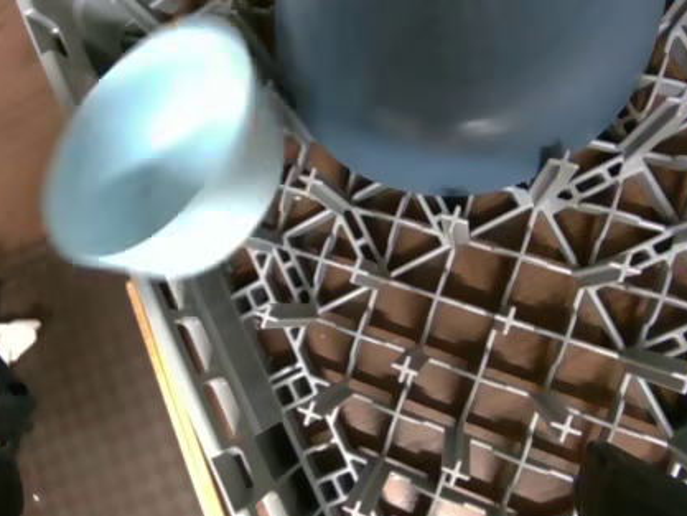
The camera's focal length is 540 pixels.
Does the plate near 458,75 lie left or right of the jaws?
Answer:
right
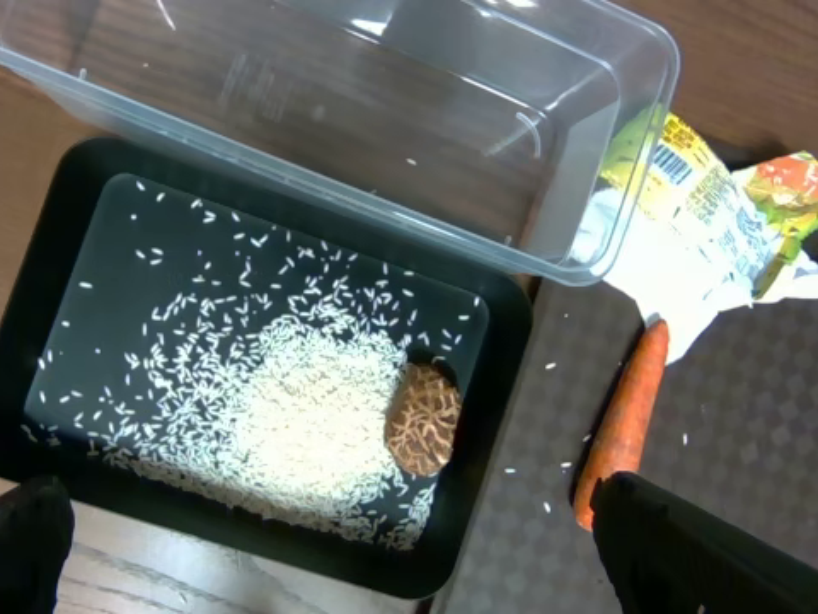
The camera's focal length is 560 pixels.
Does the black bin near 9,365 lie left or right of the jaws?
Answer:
left
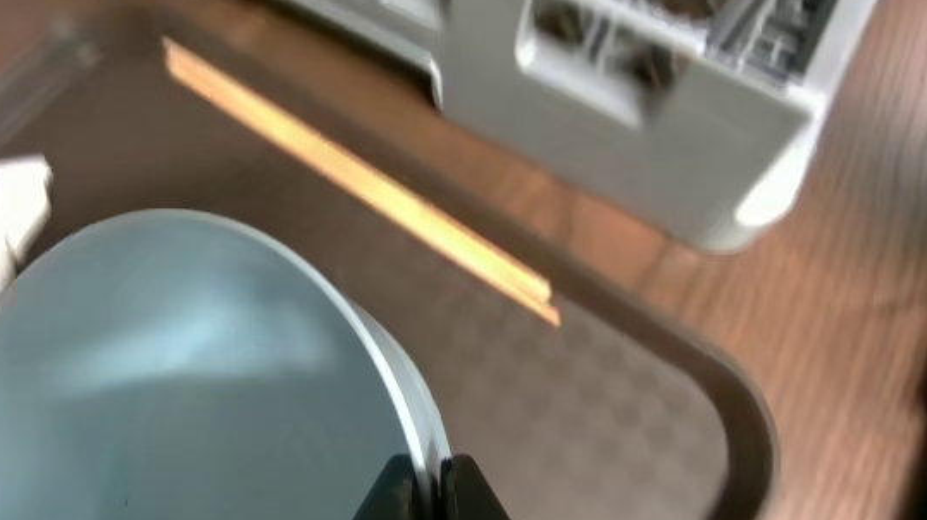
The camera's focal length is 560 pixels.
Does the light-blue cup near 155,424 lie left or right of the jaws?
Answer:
left
